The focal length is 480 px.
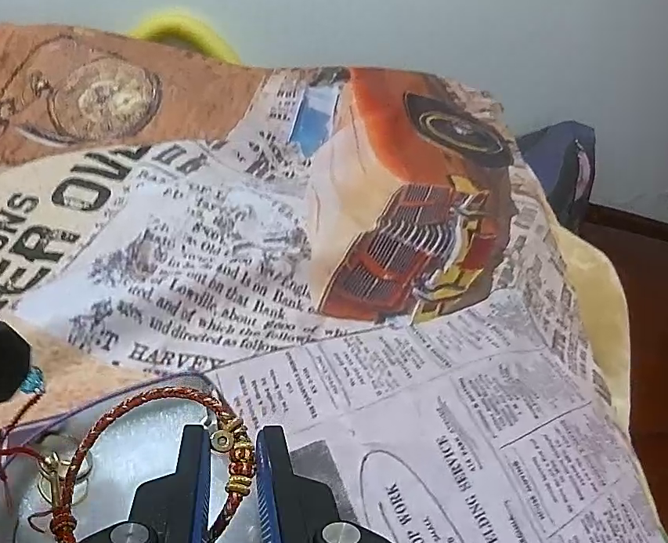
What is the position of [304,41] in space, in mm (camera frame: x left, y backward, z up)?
(53, -1227, 633)

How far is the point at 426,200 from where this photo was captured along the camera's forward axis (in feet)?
1.397

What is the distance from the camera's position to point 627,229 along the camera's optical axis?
1642mm

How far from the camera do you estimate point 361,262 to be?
0.296 meters

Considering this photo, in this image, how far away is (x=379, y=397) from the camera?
21.0 cm

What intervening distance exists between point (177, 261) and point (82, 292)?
5.7 centimetres

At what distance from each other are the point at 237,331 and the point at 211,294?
0.024m

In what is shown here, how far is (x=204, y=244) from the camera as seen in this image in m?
0.271

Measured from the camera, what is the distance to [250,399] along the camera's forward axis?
7.97 inches

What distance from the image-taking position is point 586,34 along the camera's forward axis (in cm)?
119.2

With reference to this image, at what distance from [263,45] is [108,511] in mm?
1304

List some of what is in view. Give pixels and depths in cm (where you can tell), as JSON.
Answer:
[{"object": "red bracelet", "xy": [154, 425]}, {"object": "bed", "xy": [475, 417], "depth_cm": 20.5}, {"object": "silver round tin", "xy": [123, 456], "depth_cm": 15.6}, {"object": "red-and-gold braided cord bracelet", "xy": [232, 472]}]

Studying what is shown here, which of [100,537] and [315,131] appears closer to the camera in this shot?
[100,537]

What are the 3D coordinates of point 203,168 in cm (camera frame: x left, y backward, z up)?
(9.3, -34.1, 7.7)

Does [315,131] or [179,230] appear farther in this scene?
[315,131]

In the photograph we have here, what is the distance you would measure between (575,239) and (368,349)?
0.314m

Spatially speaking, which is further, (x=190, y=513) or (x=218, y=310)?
(x=218, y=310)

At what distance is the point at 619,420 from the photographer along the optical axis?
248 mm
